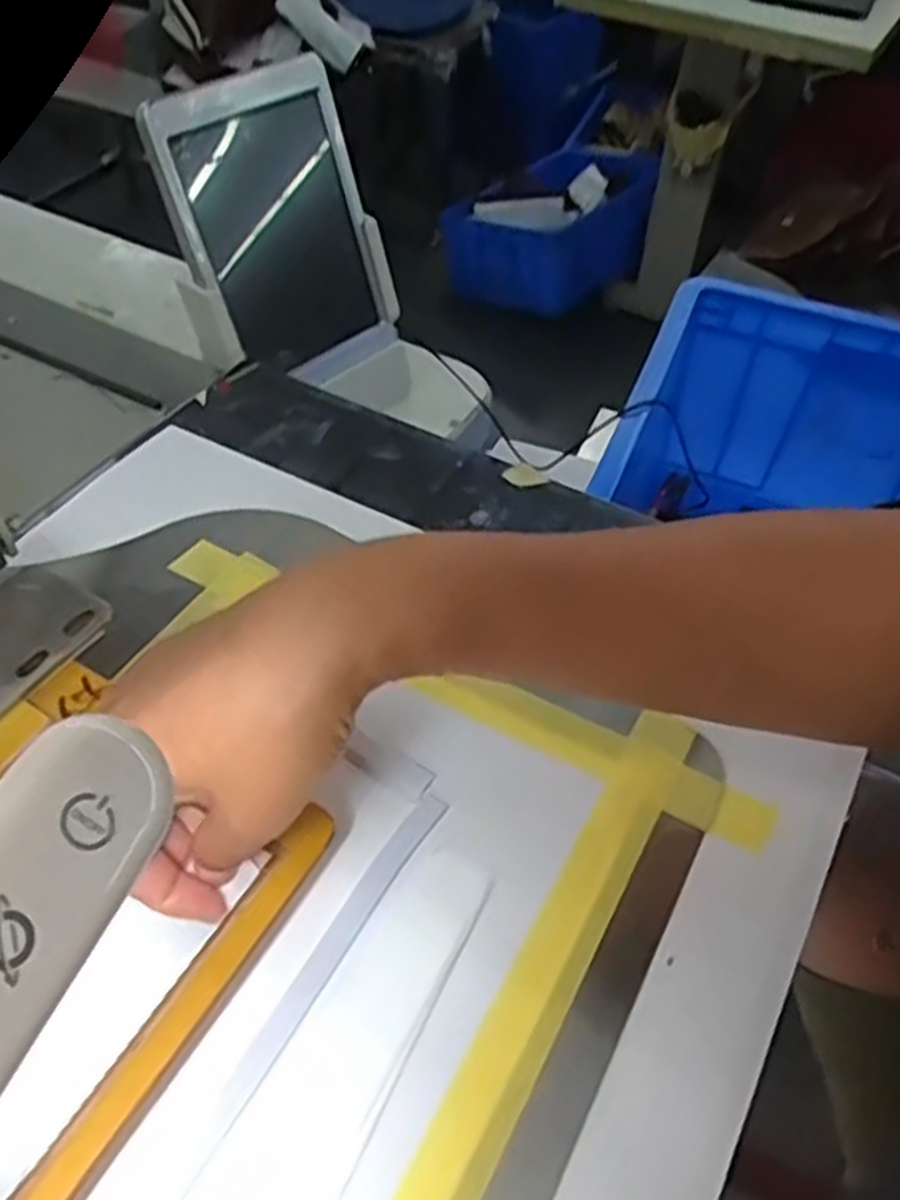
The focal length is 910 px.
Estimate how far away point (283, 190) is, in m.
0.617
